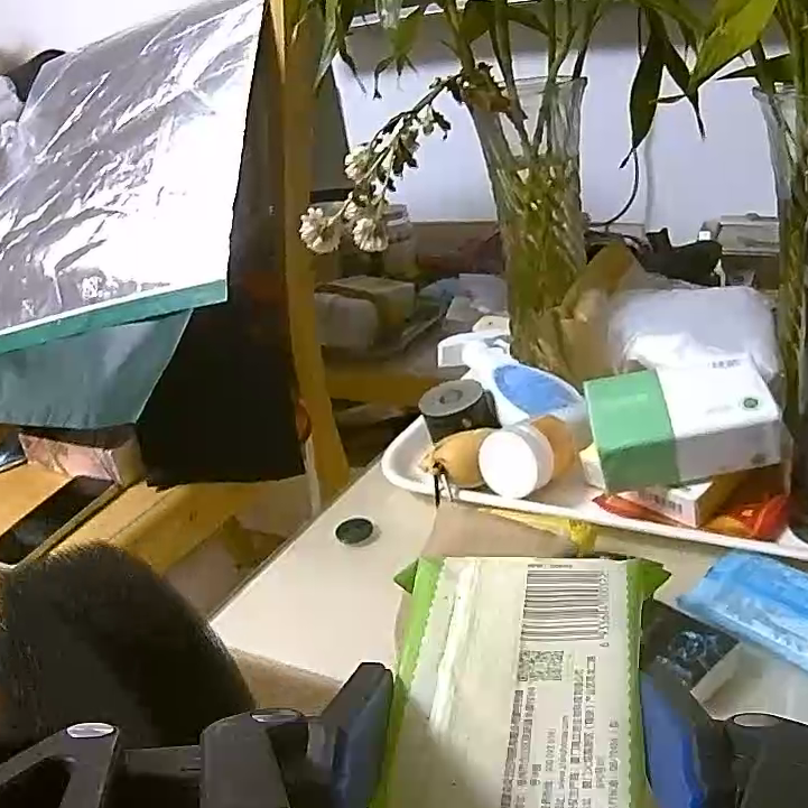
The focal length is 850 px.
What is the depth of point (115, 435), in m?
0.80
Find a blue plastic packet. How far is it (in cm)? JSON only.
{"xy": [786, 612], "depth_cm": 50.7}
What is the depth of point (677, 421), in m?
0.57
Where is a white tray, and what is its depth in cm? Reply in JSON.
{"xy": [406, 470], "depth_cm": 71.5}
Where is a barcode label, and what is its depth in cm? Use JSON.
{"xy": [562, 596], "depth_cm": 14.5}
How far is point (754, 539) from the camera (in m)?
0.58
